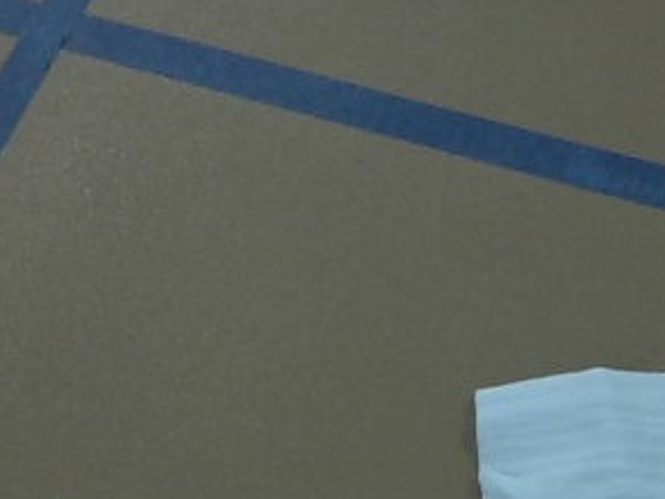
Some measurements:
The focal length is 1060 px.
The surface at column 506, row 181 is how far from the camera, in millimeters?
211
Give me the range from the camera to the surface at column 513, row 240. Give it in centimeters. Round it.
20
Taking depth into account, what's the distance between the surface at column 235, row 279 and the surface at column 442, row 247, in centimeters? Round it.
4
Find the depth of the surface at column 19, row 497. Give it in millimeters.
194
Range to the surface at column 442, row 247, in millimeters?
206
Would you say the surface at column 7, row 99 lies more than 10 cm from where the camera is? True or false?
True.
